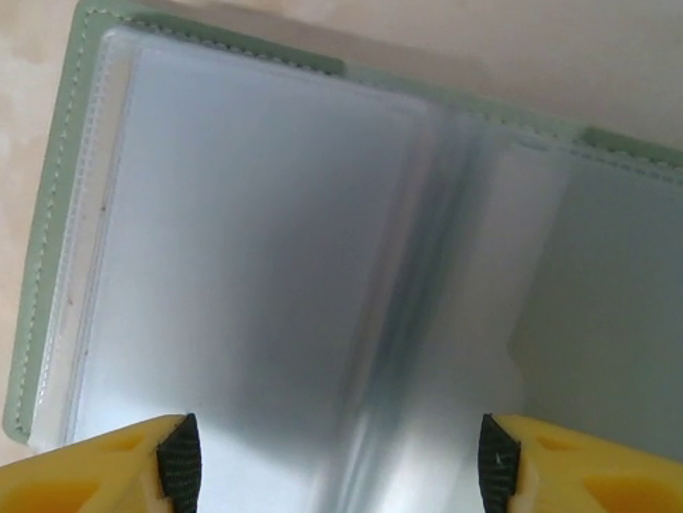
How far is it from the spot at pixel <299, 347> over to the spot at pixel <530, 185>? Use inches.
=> 2.1 inches
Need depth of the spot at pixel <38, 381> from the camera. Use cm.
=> 13.4 centimetres
